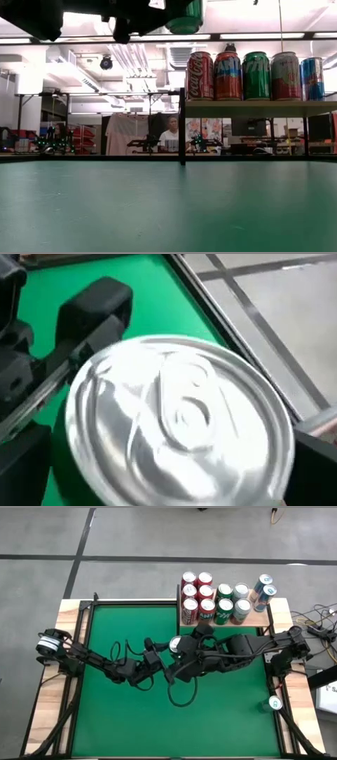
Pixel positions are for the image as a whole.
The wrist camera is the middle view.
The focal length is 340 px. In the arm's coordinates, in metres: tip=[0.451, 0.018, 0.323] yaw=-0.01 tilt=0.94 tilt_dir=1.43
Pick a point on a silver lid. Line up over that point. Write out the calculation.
Silver lid: at (180, 450)
Spot straight below the gripper: (168, 442)
Gap right in the picture ≈ -0.009 m, ignoring height (the point only appears right of the landing spot because of the viewpoint)
Gap up in the picture ≈ -0.018 m
Picture right, in the arm's axes = (cos(yaw), sin(yaw)) = (cos(-0.01), sin(-0.01)) = (1.000, -0.010)
Picture up, in the arm's axes = (-sin(yaw), cos(yaw)) = (0.010, 1.000)
Move = gap right × picture right + gap up × picture up = -0.009 × (1.000, -0.010) + (-0.018) × (0.010, 1.000) = (-0.009, -0.018) m
Goal = tip + move = (0.451, 0.018) + (-0.009, -0.018) = (0.442, 0.000) m
Length of the move = √((-0.009)² + (-0.018)²) = 0.02012 m
Lined up before moving (within 0.02 m)? 0.02012 ≥ 0.02, so no
